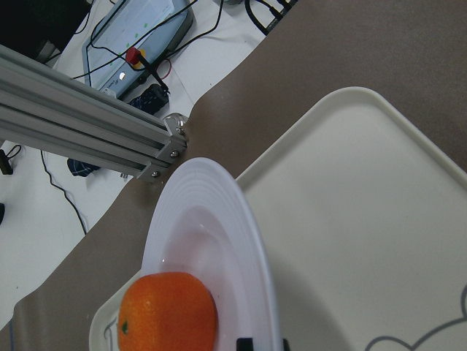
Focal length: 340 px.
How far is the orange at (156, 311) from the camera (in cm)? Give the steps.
Real span ~ 5.9 cm
Opposite edges: (119, 311), (217, 311)
Span in the image = 217 - 119 = 98 px
Distance from the camera = focal length * real span / span in the image = 340 * 5.9 / 98 = 20.5 cm
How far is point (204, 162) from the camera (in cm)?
18.6
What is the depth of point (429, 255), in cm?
20.5
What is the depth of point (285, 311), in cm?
25.1
